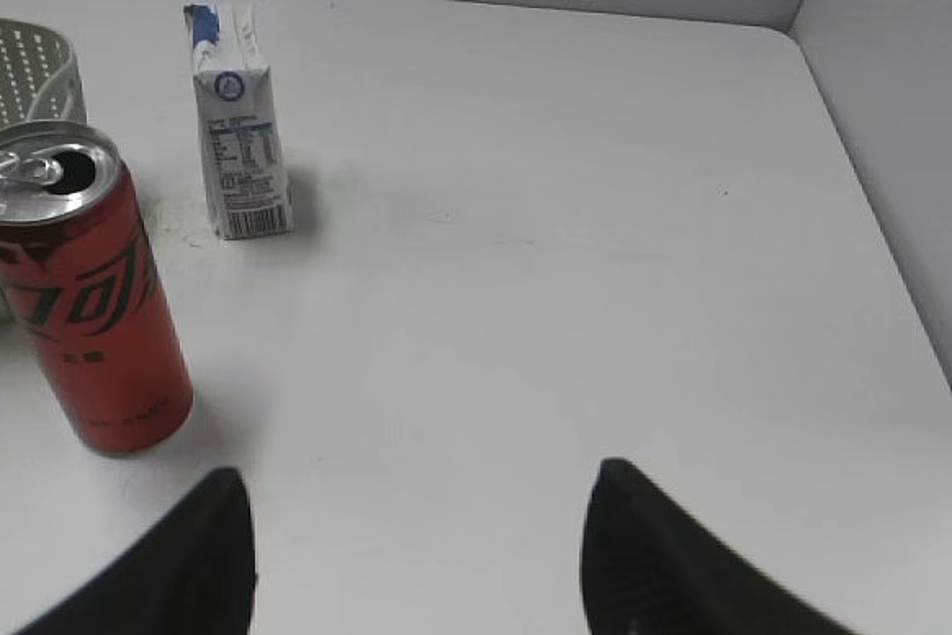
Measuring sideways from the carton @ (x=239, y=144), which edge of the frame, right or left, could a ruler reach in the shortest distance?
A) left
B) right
A
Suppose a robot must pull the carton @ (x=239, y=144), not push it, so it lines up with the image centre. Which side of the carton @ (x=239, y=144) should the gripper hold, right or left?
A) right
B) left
A
